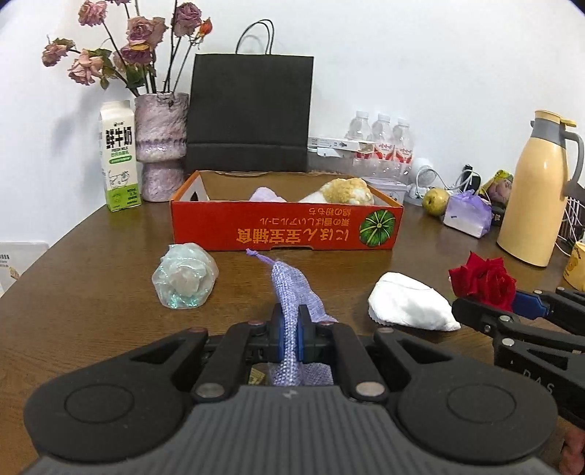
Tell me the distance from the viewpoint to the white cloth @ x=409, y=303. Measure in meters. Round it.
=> 0.23
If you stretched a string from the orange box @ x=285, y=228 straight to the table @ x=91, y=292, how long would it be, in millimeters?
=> 260
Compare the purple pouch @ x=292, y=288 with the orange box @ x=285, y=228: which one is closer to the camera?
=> purple pouch
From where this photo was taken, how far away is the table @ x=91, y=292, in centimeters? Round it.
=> 25
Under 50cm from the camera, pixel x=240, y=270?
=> Yes
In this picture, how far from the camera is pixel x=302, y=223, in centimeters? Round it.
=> 36
